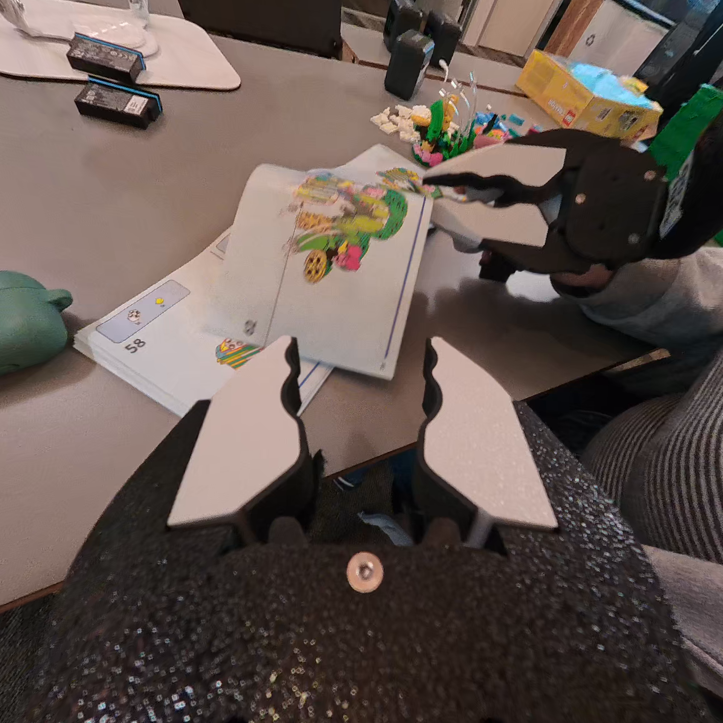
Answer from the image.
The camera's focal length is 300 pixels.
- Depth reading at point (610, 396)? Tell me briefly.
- Approximately 37.3 cm.
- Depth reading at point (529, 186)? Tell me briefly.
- Approximately 20.6 cm.
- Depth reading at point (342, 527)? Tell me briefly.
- Approximately 70.9 cm.
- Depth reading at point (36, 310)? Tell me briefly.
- Approximately 15.1 cm.
